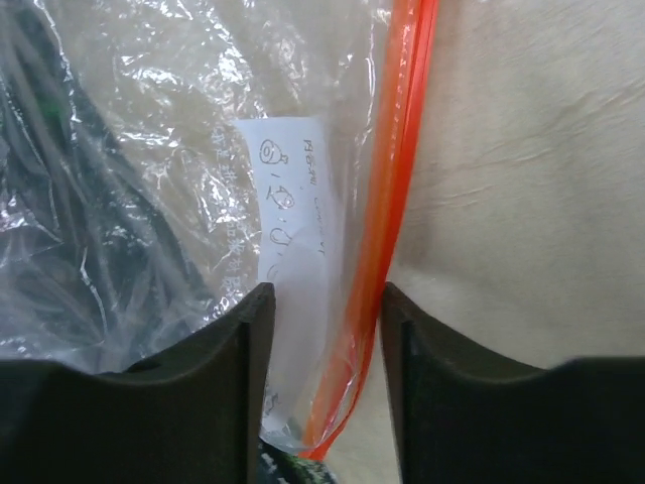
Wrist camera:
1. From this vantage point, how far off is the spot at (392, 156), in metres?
Roughly 0.135m.
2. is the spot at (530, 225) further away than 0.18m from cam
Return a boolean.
False
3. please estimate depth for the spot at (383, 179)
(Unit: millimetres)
Roughly 140mm.
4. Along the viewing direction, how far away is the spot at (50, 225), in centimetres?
Roughly 22.4cm.
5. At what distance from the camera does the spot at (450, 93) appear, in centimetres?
Roughly 12.8cm.
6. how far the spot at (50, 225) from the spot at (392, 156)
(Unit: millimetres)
Roughly 203mm.
